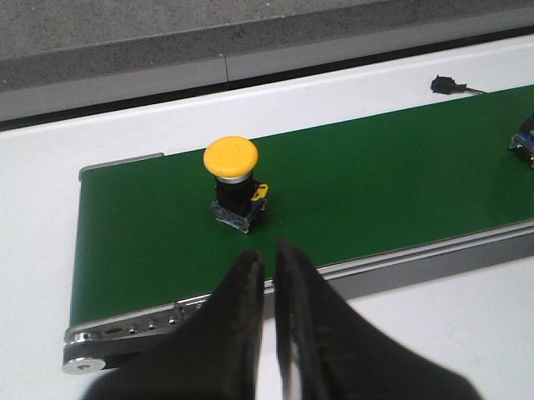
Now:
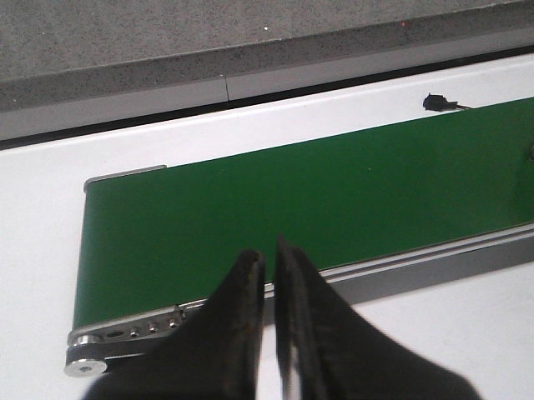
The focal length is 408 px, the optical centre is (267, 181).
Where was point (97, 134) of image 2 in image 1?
[91, 116]
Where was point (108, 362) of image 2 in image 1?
[106, 359]
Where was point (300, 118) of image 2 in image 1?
[303, 100]
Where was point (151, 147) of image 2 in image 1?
[148, 131]
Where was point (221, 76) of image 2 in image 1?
[220, 55]
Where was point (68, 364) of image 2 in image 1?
[65, 363]
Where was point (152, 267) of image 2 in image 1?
[150, 262]
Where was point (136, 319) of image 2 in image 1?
[134, 316]
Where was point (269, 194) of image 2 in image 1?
[270, 185]
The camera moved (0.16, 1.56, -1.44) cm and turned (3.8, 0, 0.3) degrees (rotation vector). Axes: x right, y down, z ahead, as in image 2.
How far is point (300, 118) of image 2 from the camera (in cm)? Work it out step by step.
In image 1: (303, 100)
Lens distortion: small
With the camera's turn undone = (303, 100) rotated by (-3.8, 0, -0.3) degrees = (302, 128)
Shift in y = 128 - 118 = 10 px
Pixels from centre = 128 - 181 = -53 px
Depth = (focal length * move down - pixels from centre * move ahead) / shift = (408 * 1.56 - (-53) * (-1.44)) / 10 = (636.48 - 76.32) / 10 = 560.16 / 10 = 56.0 cm
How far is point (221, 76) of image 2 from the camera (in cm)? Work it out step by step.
In image 1: (220, 55)
Lens distortion: small
With the camera's turn undone = (220, 55) rotated by (-3.8, 0, -0.3) degrees = (220, 84)
Shift in y = 84 - 76 = 8 px, too small to triangulate
Depth ~ 54.3 cm
